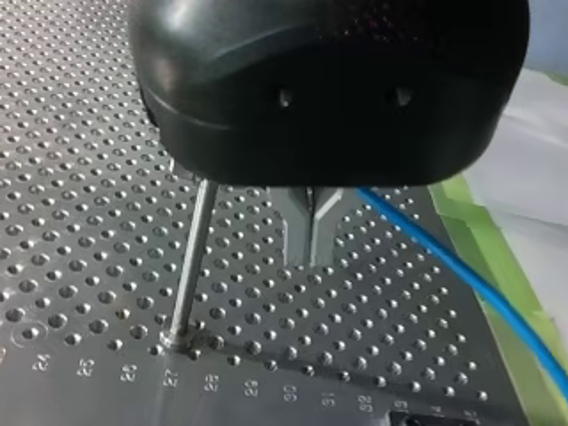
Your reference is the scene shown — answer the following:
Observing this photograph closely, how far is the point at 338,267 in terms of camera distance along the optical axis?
0.355m

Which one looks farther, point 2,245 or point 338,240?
point 338,240

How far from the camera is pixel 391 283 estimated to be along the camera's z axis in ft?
1.167

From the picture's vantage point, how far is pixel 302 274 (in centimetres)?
34.0

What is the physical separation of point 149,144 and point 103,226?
0.350ft

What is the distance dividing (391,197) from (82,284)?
0.253 meters

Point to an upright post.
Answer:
(190, 258)

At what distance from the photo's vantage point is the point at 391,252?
0.382 meters

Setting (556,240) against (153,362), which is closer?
(153,362)

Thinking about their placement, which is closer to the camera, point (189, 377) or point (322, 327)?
point (189, 377)

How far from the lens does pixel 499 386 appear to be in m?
0.310

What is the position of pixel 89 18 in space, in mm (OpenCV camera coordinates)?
(-202, -202, 563)

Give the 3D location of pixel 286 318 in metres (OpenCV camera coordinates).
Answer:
(0.002, 0.061, 0.307)

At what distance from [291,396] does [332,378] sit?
2.7cm

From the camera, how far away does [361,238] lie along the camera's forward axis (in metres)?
0.386

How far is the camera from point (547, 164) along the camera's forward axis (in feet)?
1.992

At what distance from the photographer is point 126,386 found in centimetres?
24.8

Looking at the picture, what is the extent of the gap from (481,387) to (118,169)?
10.70 inches
